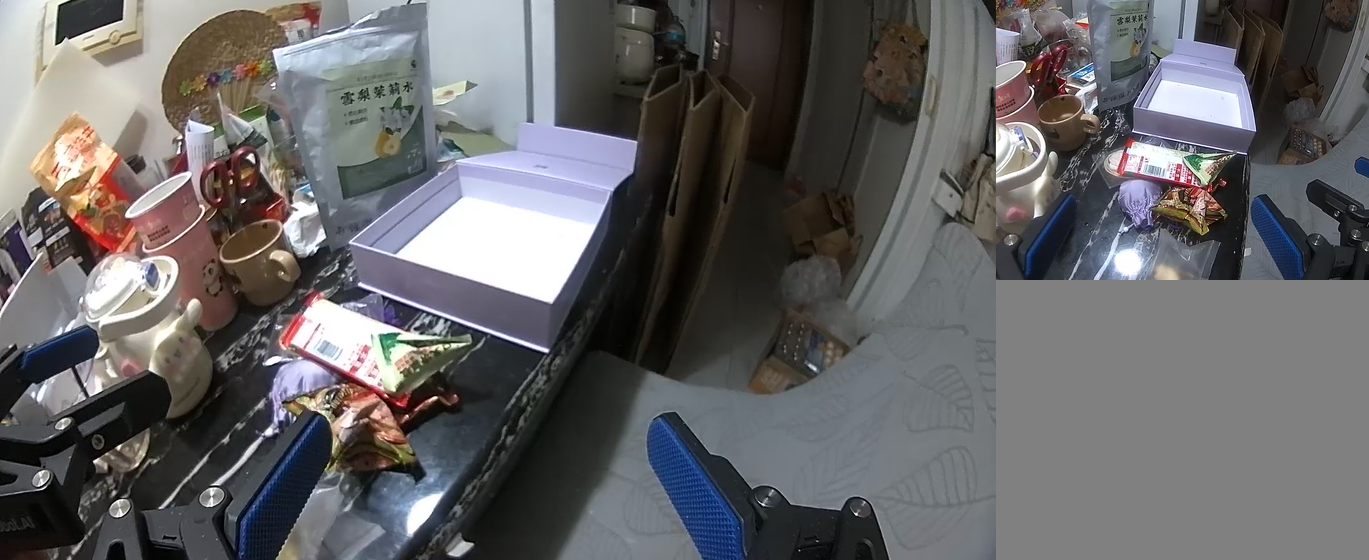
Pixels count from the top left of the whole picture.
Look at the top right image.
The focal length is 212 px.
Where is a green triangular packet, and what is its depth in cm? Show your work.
Location: (1206, 163)
Edges: (1208, 153), (1209, 183)
Apparent size = sqrt((1209 - 1208)^2 + (183 - 153)^2) = 30 px
True size ≈ 4.2 cm
Distance = focal length * true size / apparent size = 212 * 4.2 / 30 = 29.7 cm
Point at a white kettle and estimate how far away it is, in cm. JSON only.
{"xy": [1005, 165], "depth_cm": 15.6}
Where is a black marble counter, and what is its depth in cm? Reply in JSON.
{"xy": [1094, 244], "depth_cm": 24.0}
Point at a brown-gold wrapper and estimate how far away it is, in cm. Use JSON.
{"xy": [1190, 208], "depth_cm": 24.6}
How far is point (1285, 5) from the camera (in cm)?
248.3
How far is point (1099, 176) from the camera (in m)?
0.32
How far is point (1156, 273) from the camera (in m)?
0.21
